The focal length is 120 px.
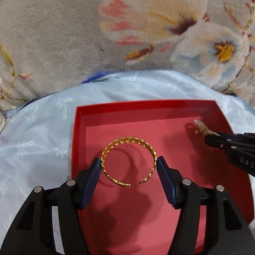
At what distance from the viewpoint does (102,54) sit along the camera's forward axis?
19.5cm

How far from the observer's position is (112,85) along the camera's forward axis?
225mm

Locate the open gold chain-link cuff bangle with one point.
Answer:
(129, 160)

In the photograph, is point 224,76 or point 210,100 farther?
point 224,76

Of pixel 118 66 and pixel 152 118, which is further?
pixel 118 66

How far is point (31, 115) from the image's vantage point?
0.667 ft

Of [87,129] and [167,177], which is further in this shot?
[87,129]

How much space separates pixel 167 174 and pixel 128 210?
90 millimetres

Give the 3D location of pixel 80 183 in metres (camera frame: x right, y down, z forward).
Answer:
(-0.032, 0.038, 0.071)

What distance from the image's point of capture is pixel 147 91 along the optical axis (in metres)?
0.218

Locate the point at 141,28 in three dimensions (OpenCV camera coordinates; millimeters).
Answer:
(23, -164, 148)

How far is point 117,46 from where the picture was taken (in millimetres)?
182

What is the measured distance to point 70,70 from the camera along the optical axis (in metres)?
0.213

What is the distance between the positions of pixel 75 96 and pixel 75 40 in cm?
11.3

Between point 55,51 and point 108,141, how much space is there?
0.645 feet

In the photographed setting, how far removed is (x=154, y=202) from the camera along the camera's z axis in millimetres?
135

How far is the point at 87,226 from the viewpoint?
11.0cm

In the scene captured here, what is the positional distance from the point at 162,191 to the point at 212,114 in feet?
0.561
